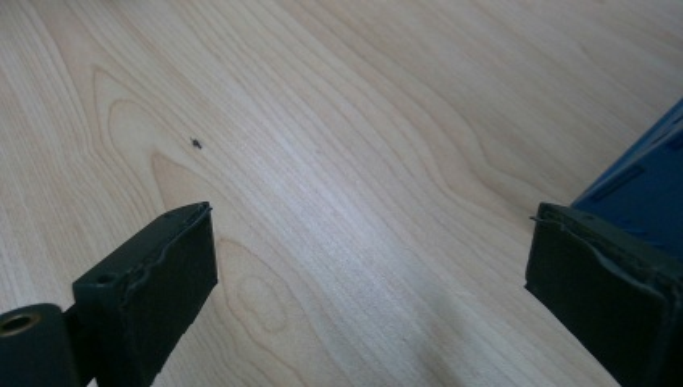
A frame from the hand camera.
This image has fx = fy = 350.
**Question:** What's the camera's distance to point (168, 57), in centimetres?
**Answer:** 19.3 cm

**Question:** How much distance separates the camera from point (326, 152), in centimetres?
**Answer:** 16.6 cm

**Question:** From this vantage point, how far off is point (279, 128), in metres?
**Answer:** 0.172 m

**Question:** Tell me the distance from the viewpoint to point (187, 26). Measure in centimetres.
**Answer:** 20.5 cm

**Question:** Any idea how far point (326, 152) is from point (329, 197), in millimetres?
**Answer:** 24 mm

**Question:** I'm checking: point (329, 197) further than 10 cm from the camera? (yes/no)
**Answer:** yes

